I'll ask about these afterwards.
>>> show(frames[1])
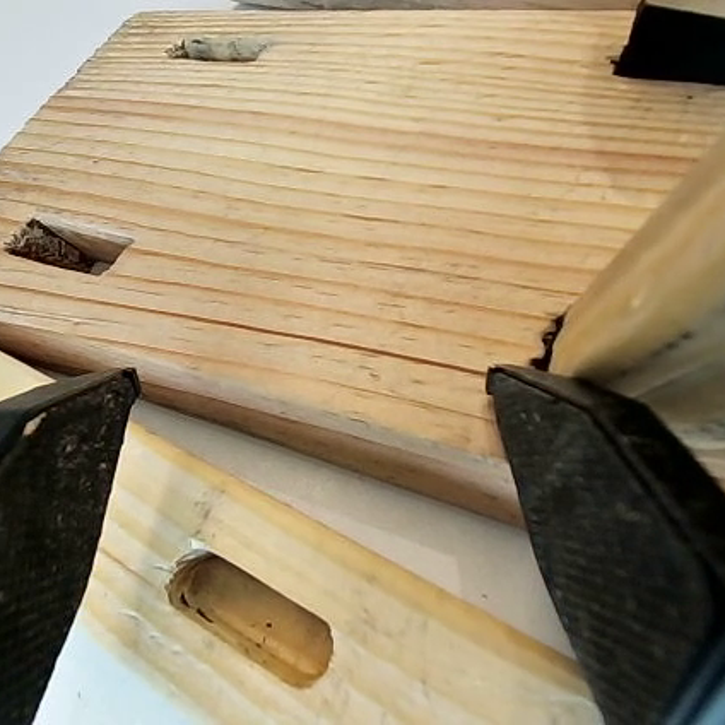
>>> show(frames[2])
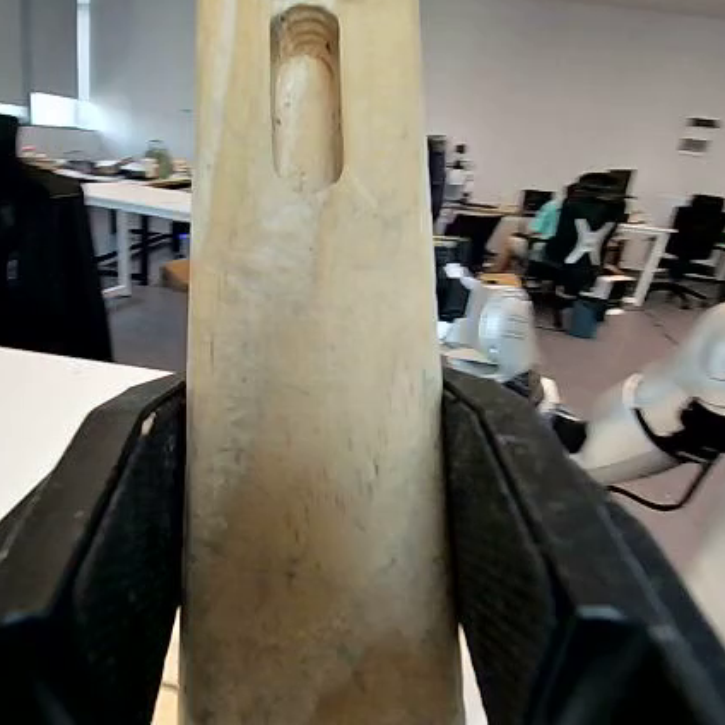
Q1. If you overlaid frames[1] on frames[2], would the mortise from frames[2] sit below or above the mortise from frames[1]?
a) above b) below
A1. a

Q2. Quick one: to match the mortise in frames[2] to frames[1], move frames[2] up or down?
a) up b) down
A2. b

